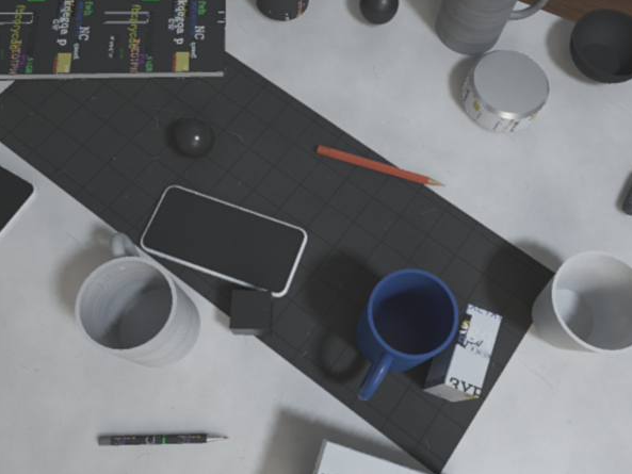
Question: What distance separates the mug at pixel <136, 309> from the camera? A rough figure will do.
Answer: The camera sees the mug at pixel <136, 309> at a depth of 51 cm.

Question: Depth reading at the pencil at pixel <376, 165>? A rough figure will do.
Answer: The pencil at pixel <376, 165> lies at roughly 55 cm from the camera.

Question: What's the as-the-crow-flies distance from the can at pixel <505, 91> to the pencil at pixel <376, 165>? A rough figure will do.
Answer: The distance separating the can at pixel <505, 91> and the pencil at pixel <376, 165> is roughly 15 cm.

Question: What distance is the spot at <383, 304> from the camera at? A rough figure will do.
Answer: The depth of the spot at <383, 304> is 51 cm.

